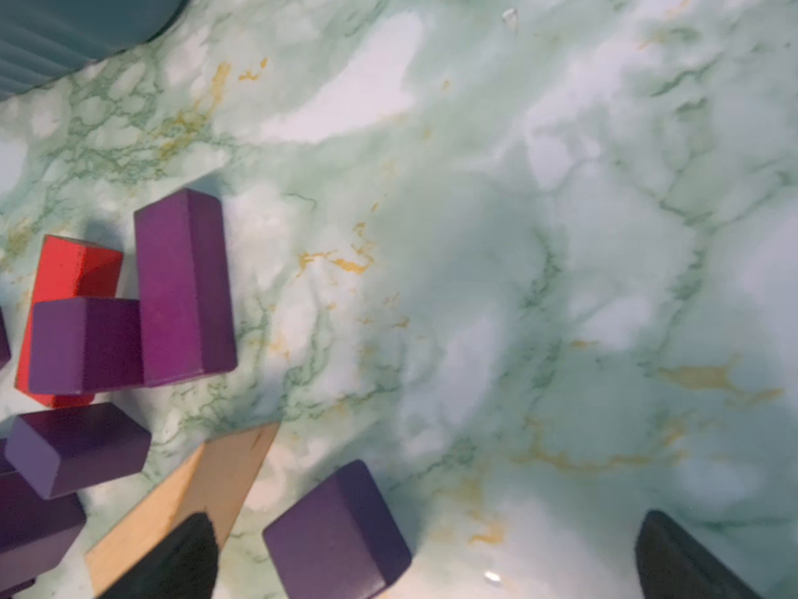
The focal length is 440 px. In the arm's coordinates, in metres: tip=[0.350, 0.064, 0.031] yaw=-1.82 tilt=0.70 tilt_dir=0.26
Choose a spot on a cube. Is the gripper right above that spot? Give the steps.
Cube: pixel (337, 546)
Going straight down, the gripper lands at: (450, 503)
Gap right in the picture ≈ -0.026 m
Gap up in the picture ≈ -0.009 m
Picture right, in the arm's axes = (cos(yaw), sin(yaw)) = (cos(-1.82), sin(-1.82)) = (-0.247, -0.969)
Picture up, in the arm's axes = (-sin(yaw), cos(yaw)) = (0.969, -0.247)
Move = gap right × picture right + gap up × picture up = -0.026 × (-0.247, -0.969) + (-0.009) × (0.969, -0.247) = (-0.002, 0.027) m
New position = tip + move = (0.350, 0.064) + (-0.002, 0.027) = (0.348, 0.091) m
Length of the move = √((-0.002)² + 0.027²) = 0.027 m
Lined up (within 0.02 m)? 0.027 ≥ 0.02, so no
